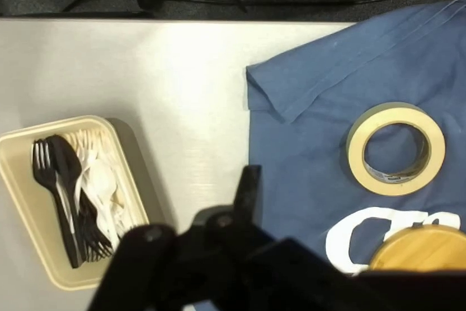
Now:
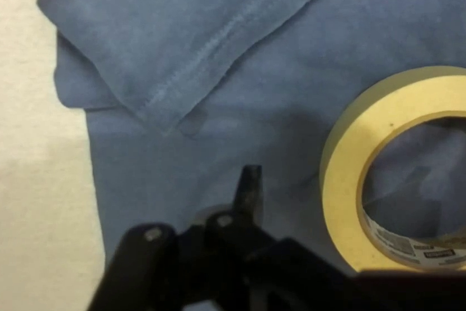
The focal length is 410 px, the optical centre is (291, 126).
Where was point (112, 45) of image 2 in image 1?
[274, 87]
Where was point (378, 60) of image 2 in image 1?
[374, 98]
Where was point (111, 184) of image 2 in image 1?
[257, 142]
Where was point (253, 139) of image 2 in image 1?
[321, 126]
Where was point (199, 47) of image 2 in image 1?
[306, 90]
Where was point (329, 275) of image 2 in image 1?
on the gripper
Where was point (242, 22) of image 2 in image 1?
[323, 82]
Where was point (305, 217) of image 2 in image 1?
[339, 161]
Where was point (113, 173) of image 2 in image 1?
[259, 137]
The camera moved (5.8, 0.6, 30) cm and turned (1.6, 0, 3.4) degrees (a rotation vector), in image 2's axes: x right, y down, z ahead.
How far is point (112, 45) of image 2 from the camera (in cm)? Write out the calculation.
Match in image 1: (274, 87)
Lens distortion: small
With the camera's turn undone = (274, 87) rotated by (-1.6, 0, -3.4) degrees = (272, 100)
Parallax in x = 272 - 112 = 160 px
Pixels from centre = 272 - 291 = -19 px
Depth = (focal length * move right - pixels from centre * move ahead) / parallax = (410 * 5.8 - (-19) * 30) / 160 = (2378 - (-570)) / 160 = 2948 / 160 = 18.4 cm
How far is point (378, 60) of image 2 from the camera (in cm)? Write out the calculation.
Match in image 1: (374, 98)
Lens distortion: small
With the camera's turn undone = (374, 98) rotated by (-1.6, 0, -3.4) degrees = (372, 105)
Parallax in y = 105 - 60 = 45 px
Pixels from centre = 105 - 126 = -21 px
Depth = (focal length * move down - pixels from centre * move ahead) / parallax = (410 * 0.6 - (-21) * 30) / 45 = (246 - (-630)) / 45 = 876 / 45 = 19.5 cm
